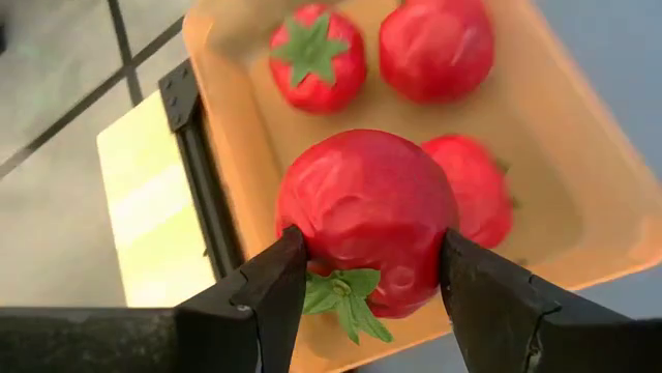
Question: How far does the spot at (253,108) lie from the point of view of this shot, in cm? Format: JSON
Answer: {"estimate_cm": 27.6}

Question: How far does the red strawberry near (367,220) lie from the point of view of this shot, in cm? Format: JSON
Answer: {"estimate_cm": 9.5}

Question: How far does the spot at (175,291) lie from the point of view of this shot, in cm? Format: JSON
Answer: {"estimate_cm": 29.7}

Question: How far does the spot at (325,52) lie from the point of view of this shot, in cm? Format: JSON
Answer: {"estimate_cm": 20.4}

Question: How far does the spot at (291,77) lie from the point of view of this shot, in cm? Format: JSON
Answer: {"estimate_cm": 21.7}

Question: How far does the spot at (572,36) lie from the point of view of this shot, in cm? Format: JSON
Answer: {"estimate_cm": 21.4}

